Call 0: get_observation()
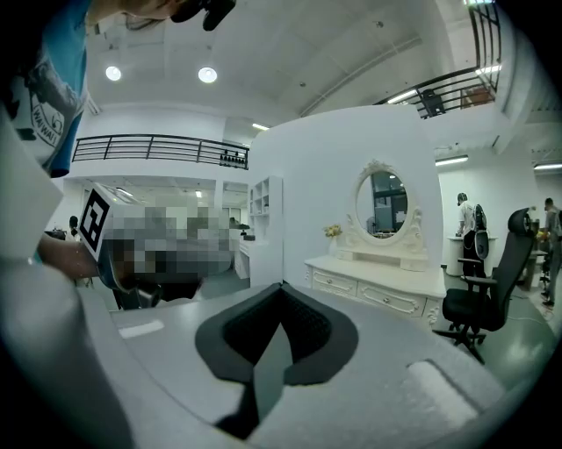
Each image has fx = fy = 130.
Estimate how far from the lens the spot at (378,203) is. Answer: 0.97 m.
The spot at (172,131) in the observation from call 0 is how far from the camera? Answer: 2.92 m.
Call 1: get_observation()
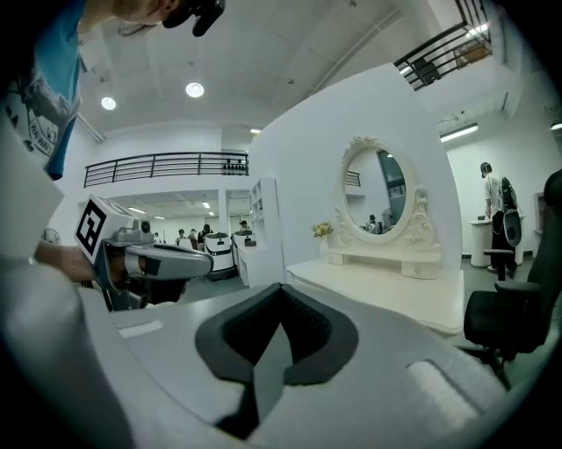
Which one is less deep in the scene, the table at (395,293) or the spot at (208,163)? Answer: The table at (395,293).
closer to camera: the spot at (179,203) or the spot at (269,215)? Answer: The spot at (269,215).
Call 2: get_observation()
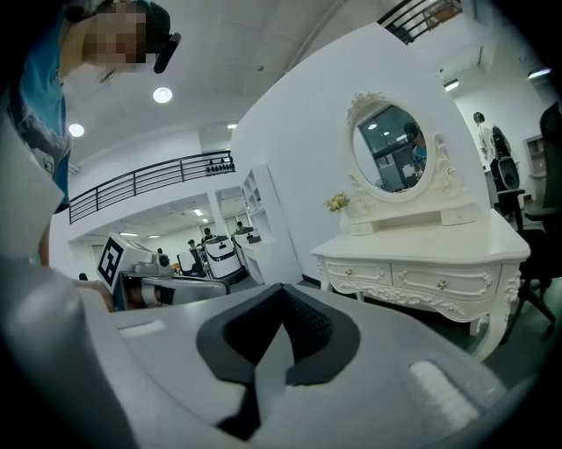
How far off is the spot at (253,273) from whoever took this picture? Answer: 2.31 m.
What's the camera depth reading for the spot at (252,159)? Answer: 2.33 m.
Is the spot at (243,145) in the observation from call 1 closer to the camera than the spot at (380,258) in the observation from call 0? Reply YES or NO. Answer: NO.
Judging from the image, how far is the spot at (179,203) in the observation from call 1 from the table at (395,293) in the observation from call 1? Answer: 6.07 m.
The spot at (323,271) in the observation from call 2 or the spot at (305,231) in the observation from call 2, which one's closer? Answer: The spot at (323,271) in the observation from call 2.
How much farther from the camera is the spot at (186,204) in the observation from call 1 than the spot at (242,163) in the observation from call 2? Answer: 1.70 m.
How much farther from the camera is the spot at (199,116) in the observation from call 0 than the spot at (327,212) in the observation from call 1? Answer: 2.23 m.
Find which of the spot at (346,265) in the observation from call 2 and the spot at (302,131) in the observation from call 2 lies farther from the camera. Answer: The spot at (302,131) in the observation from call 2.
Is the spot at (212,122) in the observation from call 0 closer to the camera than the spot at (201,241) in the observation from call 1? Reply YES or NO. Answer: NO.
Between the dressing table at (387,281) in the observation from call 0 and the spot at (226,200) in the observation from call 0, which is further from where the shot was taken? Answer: The spot at (226,200) in the observation from call 0.
